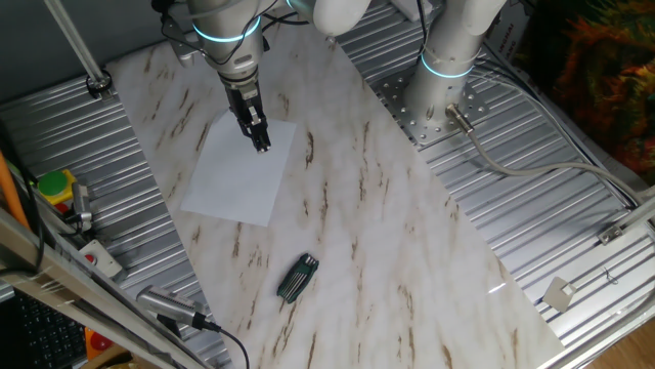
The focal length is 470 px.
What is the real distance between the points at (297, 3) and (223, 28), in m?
0.110
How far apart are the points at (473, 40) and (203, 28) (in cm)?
58.6
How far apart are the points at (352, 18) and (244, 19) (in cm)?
15.3
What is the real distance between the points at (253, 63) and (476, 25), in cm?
47.9
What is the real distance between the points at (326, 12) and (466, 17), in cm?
42.2
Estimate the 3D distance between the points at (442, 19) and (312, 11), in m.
0.450
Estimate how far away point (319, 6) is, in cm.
61.8
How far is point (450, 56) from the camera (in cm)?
103.2
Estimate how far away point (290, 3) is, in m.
0.665
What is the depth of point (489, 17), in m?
0.951
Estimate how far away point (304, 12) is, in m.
0.648
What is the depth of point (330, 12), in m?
0.620
